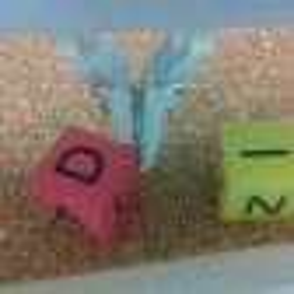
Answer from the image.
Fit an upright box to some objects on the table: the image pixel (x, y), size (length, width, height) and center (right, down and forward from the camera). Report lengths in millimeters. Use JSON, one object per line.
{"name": "red letter cube", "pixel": [85, 183], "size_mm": [43, 33, 43], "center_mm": [-23, 16, 170]}

